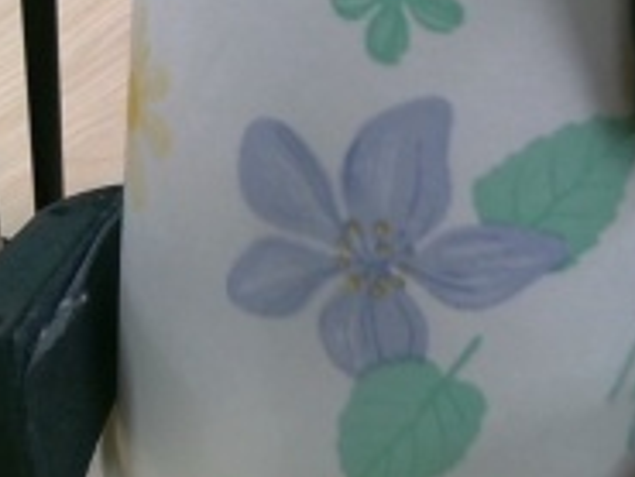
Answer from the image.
the point at 15,42 observed depth: 334 mm.
straight-line distance the point at 619,427 to the point at 231,15: 48 mm.
3D dist the point at 29,399 to the point at 15,42: 310 mm.
camera range to the point at 173,437: 70 mm.
sensor-to-point at 314,451 distance: 63 mm.
